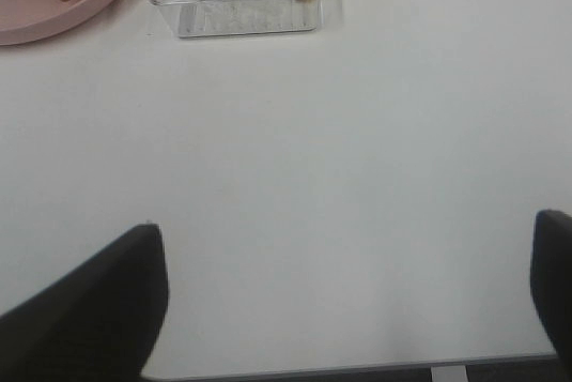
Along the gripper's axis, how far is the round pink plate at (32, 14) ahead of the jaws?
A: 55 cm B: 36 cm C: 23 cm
B
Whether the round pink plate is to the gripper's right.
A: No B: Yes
A
